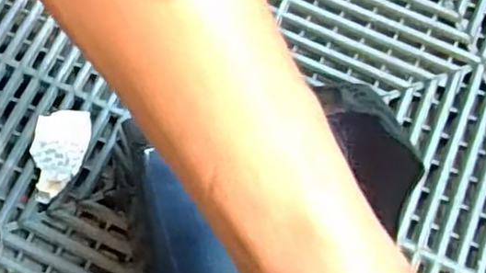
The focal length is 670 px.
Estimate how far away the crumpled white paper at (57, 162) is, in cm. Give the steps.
Edges: (68, 110), (44, 204)
Physical span ≈ 6.2 cm
Apparent span = √((68 - 44)² + (204 - 110)²) = 97 px
Distance = focal length × physical span / apparent span = 670 × 6.2 / 97 = 42.8 cm
